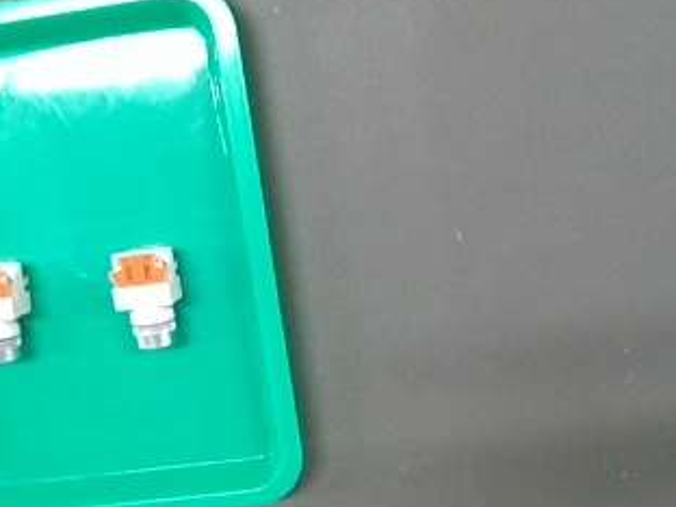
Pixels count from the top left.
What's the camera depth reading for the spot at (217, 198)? ~54.5 centimetres.
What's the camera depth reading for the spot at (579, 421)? ~54.8 centimetres.
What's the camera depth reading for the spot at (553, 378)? ~54.5 centimetres.
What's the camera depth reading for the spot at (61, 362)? ~56.6 centimetres.
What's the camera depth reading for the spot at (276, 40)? ~53.0 centimetres.
